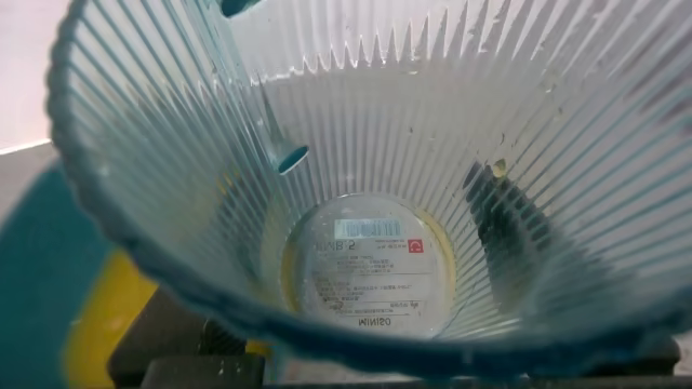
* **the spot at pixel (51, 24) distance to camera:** 0.278 m
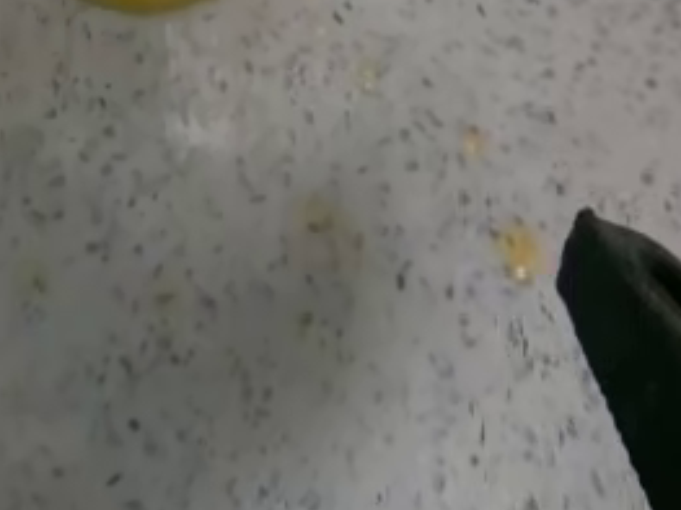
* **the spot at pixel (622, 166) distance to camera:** 0.228 m
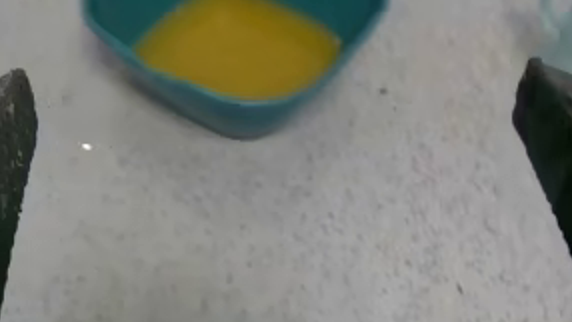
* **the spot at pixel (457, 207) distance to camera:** 0.501 m
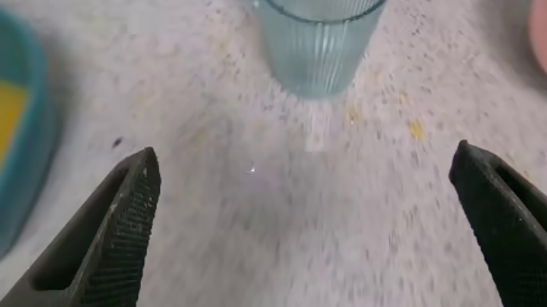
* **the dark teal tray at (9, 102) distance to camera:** 0.332 m
